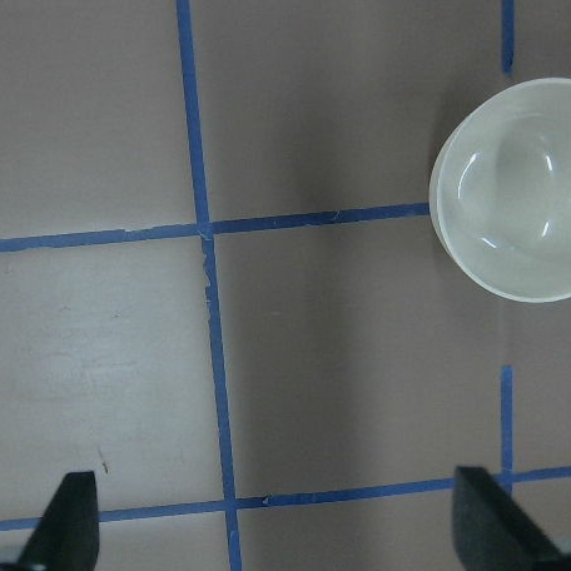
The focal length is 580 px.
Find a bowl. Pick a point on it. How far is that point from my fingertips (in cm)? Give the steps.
Where the fingertips would meet: pixel (271, 481), depth ~ 16.0 cm
Bowl: pixel (530, 189), depth ~ 46.1 cm
Ahead = object depth - fingertip depth = 46.1 - 16.0 = 30.1 cm
Right of the fingertips ~ 22.9 cm
Down from the fingertips ~ -12.3 cm
Total distance = sqrt(ahead**2 + right**2 + down**2) = sqrt(30.1**2 + 22.9**2 + (-12.3)**2) = 39.8 cm
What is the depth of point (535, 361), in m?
0.49
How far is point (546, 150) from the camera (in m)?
0.46
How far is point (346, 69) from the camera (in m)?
0.44
